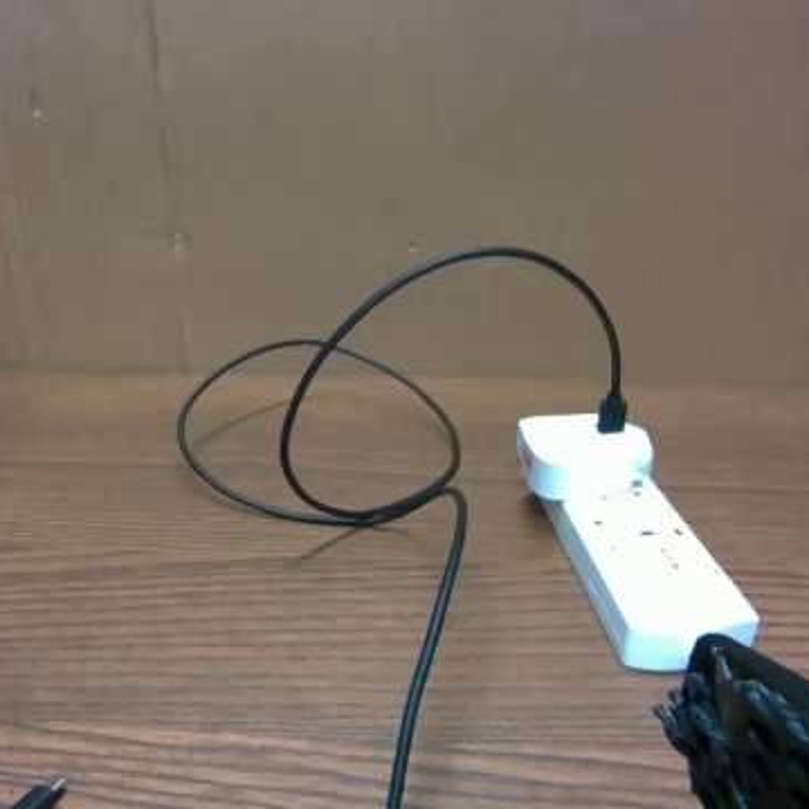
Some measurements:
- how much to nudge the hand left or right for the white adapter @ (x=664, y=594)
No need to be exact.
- Right by 15 centimetres.
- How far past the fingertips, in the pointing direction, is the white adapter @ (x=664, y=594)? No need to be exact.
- About 20 centimetres.
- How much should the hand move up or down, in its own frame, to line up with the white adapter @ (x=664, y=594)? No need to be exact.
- Down by 15 centimetres.
